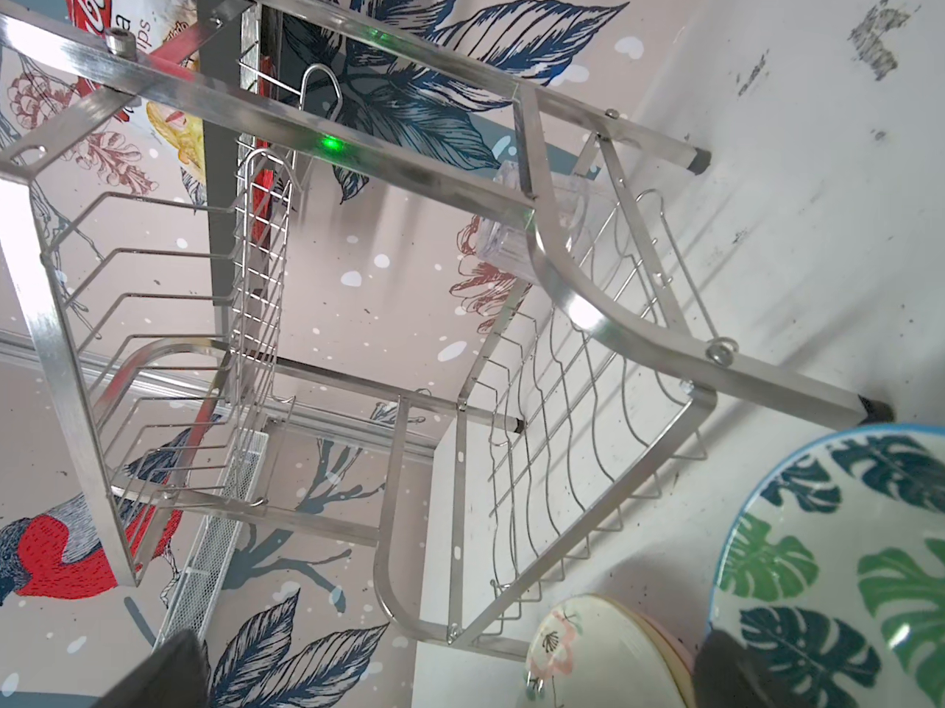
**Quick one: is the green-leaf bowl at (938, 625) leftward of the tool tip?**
no

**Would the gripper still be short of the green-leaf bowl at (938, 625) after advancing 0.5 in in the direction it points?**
yes

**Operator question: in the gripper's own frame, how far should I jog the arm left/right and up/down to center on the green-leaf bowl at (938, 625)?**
right by 5.2 in; down by 1.2 in

